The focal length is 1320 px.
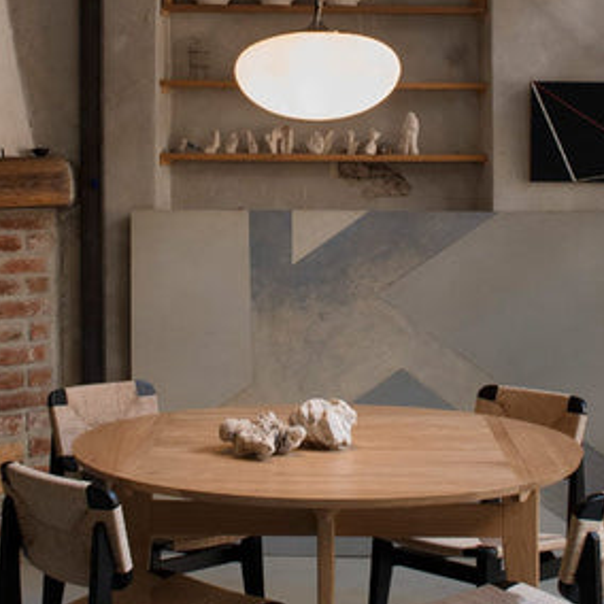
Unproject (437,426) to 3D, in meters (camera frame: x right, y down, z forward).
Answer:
(0.35, 0.32, 3.39)

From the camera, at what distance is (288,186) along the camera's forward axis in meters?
5.04

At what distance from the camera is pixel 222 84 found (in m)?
4.82

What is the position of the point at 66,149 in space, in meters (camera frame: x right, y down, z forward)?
(-0.87, -0.56, 4.86)

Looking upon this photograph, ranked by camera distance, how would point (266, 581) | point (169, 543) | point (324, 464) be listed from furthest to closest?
point (266, 581), point (169, 543), point (324, 464)

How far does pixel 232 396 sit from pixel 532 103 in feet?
5.02

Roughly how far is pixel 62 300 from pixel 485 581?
2168 mm

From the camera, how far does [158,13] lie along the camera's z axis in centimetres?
482

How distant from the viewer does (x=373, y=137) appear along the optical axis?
16.1ft

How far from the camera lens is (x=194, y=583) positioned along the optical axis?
9.95 ft

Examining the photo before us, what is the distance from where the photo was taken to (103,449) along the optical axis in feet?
10.2

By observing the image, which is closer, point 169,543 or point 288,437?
point 288,437

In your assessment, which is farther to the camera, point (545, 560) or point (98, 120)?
point (98, 120)

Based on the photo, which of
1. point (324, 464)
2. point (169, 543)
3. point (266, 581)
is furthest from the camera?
point (266, 581)

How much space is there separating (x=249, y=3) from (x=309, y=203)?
2.59 ft

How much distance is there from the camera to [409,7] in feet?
15.8

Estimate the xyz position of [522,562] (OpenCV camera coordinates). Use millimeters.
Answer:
(499, 589, 3010)

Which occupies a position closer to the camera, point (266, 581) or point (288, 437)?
point (288, 437)

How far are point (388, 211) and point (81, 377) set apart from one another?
1289 mm

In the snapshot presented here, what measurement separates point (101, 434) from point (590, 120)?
2332 mm

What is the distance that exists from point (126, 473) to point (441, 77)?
2694 mm

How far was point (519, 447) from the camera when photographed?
310cm

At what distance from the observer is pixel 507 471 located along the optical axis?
9.29ft
